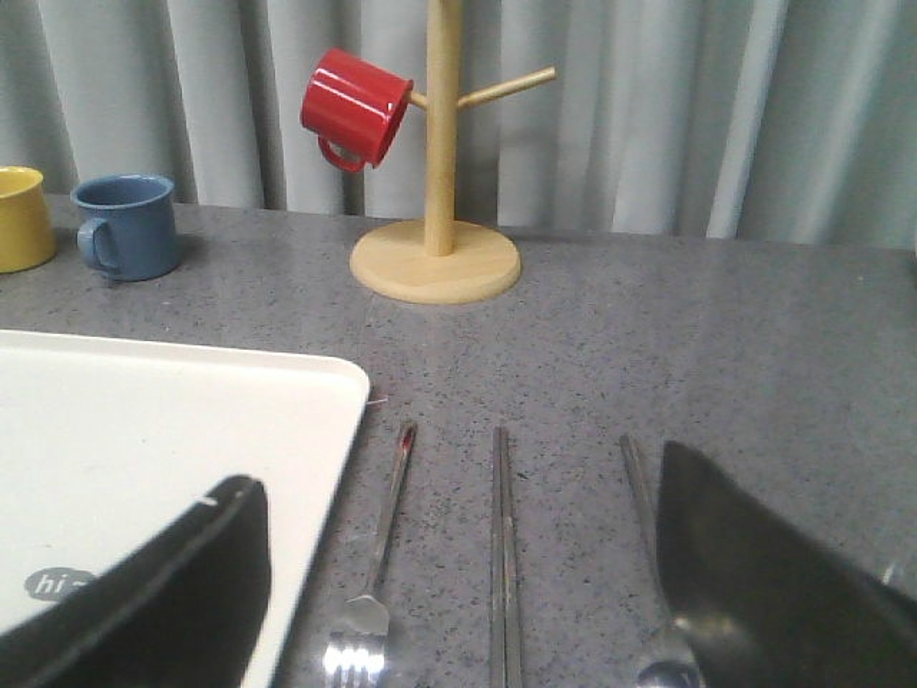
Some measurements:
[request] does the fork at x=354, y=652 fall within 20 in of gripper tips
[reply] yes
[request] left or right for the slim shiny metal handle at x=409, y=429
[reply] left
[request] Compute the distance from the fingertips to the white plate at x=119, y=430.
[reply] approx. 14.1 in
